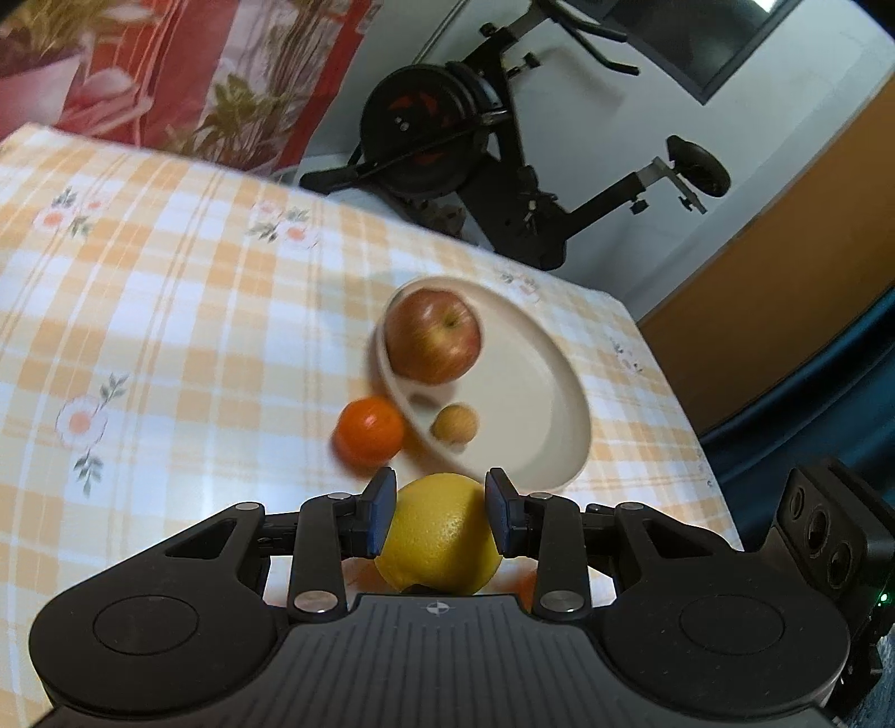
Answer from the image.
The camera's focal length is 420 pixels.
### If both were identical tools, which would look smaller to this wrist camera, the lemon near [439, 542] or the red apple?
The red apple

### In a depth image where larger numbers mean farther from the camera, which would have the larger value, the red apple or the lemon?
The red apple

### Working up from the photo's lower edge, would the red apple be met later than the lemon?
Yes

